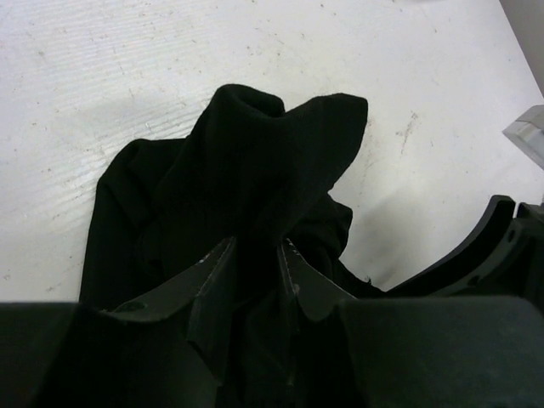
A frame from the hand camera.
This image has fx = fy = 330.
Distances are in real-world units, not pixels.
Between the spot at [489, 123] and the spot at [407, 127], how far is it? Reply in plain English. -> 15.1 cm
Work out how far the spot at [489, 123] is from the camera's viewpoint. Reply in plain English. -> I'd estimate 40.0 cm.
Is the spot at [407, 127] nearer the camera than the spot at [30, 254] is? True or false? -> False.
